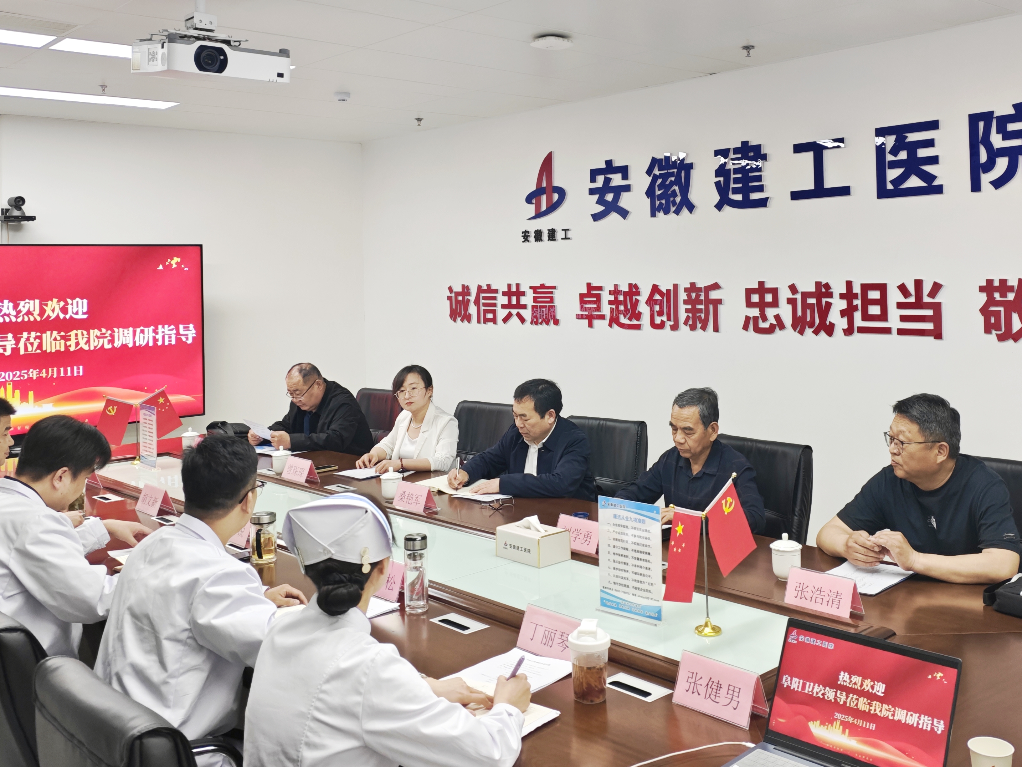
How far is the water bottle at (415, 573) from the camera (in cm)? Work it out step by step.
Edges: (415, 532), (416, 615)
Actual span ≈ 23.8 cm
Span in the image = √((416 - 415)² + (615 - 532)²) = 83 px
Focal length ≈ 1010 px
Distance from the camera = focal length × actual span / span in the image = 1010 × 23.8 / 83 = 289.6 cm
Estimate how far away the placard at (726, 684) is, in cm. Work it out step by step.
Edges: (678, 676), (767, 707)
Actual span ≈ 20.6 cm
Span in the image = √((767 - 678)² + (707 - 676)²) = 94 px
Distance from the camera = focal length × actual span / span in the image = 1010 × 20.6 / 94 = 221.3 cm
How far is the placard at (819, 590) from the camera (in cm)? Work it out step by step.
Edges: (785, 593), (863, 610)
Actual span ≈ 22.0 cm
Span in the image = √((863 - 785)² + (610 - 593)²) = 80 px
Distance from the camera = focal length × actual span / span in the image = 1010 × 22.0 / 80 = 277.8 cm
